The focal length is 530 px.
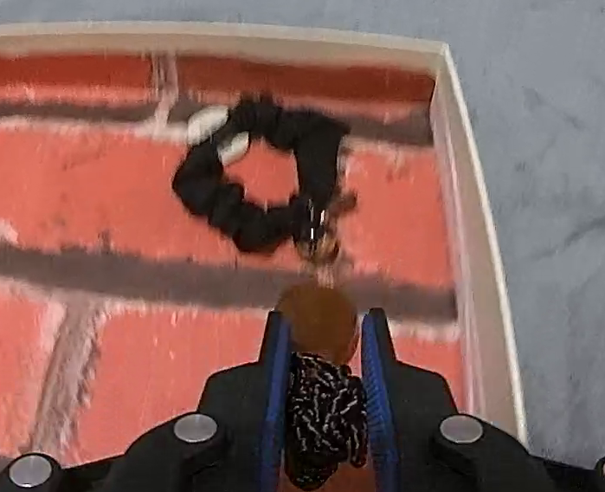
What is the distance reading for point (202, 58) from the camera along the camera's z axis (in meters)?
0.218

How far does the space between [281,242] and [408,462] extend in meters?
0.116

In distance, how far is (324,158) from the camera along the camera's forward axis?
190 millimetres

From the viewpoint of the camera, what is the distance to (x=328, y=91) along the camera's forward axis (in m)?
0.223

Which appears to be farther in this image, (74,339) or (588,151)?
(588,151)

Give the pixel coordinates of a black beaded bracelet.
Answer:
[268, 183]

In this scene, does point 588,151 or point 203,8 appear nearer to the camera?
point 588,151

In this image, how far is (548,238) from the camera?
0.191 metres

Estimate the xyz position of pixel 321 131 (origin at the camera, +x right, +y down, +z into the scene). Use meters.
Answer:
(0.007, -0.043, 0.198)

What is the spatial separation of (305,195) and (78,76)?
5.12 inches

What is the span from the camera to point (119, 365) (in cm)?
15.4

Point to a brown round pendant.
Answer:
(318, 317)

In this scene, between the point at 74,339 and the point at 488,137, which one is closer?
the point at 74,339

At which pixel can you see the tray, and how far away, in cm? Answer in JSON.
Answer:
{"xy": [480, 200], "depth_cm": 15.6}

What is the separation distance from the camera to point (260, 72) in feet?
0.722

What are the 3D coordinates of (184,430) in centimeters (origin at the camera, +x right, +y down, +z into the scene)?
(-1.8, 2.8, 7.7)

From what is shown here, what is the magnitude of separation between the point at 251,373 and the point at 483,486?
0.046 m

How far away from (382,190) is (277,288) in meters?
0.058

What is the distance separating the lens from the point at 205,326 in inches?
6.46

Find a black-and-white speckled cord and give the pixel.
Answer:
[325,412]

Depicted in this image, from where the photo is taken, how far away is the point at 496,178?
0.688 feet
